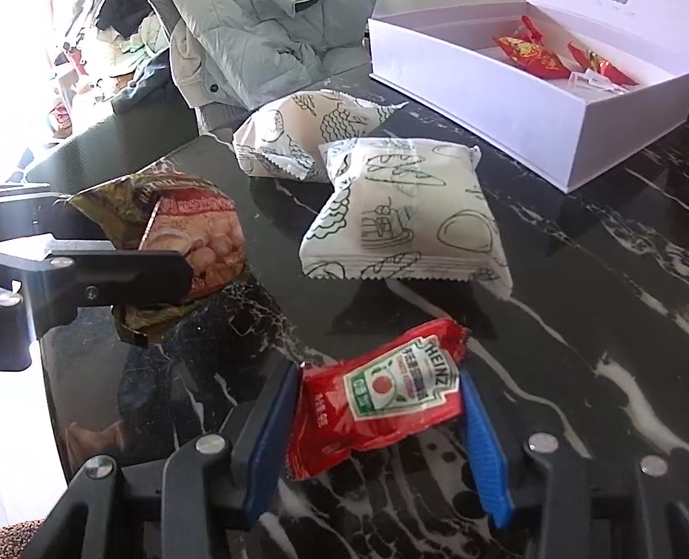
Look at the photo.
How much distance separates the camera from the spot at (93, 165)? 797 mm
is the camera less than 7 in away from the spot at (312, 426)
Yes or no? Yes
